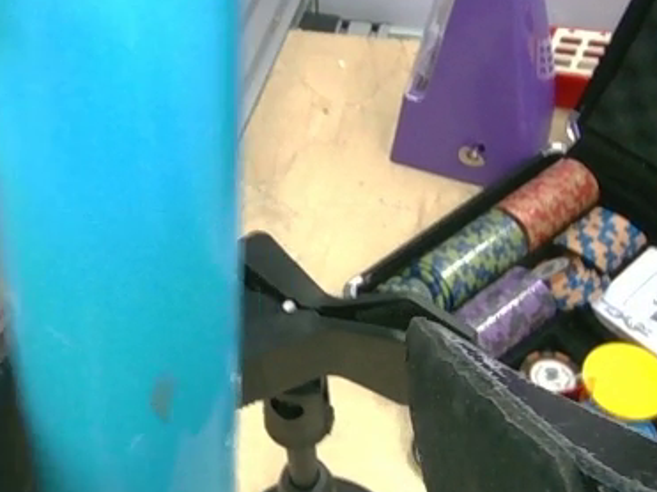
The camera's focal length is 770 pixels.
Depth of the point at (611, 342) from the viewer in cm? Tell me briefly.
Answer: Around 50.3 centimeters.
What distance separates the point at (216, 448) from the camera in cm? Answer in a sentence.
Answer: That's 12.1 centimeters.
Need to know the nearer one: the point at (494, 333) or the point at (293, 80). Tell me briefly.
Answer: Should be the point at (494, 333).
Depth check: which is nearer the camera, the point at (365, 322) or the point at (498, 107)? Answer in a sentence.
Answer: That's the point at (365, 322).
